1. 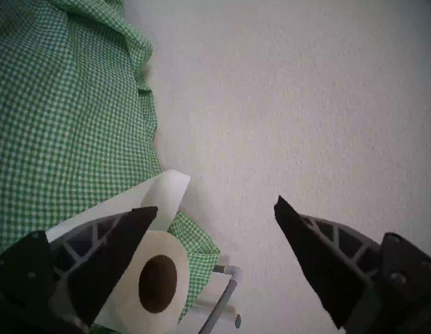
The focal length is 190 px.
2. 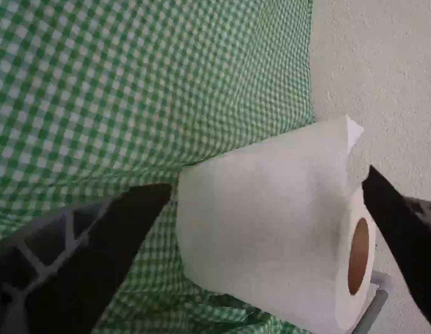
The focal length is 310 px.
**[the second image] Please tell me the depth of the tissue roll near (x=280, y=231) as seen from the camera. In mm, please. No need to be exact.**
167 mm

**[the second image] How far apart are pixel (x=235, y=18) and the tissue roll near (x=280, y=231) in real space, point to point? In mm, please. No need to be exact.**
143 mm

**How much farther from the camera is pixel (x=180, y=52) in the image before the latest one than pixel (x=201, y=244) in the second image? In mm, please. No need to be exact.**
121 mm

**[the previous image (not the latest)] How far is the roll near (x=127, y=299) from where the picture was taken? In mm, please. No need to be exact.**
118 mm

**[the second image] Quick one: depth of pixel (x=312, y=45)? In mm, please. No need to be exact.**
380 mm

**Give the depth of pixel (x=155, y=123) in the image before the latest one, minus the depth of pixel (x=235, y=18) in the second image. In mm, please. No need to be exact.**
158 mm

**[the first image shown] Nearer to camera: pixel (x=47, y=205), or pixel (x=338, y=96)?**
pixel (x=47, y=205)

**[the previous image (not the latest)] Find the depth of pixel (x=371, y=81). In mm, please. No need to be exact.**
205 mm

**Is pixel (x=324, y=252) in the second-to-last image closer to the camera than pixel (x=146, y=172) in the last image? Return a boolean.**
true

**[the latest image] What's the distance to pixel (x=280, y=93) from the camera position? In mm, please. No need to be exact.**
261 mm

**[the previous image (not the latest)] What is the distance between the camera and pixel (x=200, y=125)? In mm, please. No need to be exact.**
331 mm

